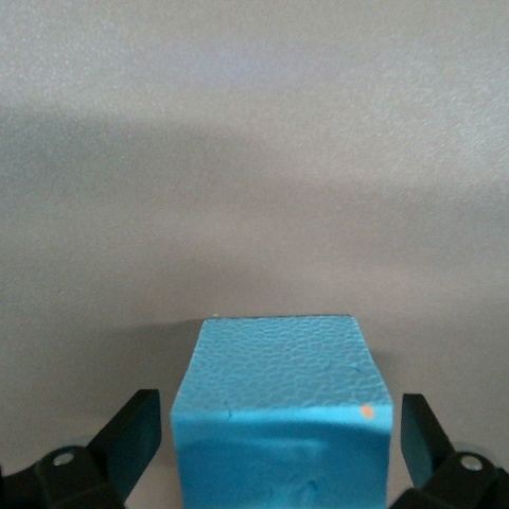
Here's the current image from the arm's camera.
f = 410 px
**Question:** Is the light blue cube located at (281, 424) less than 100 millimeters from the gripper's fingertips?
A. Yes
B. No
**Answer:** A

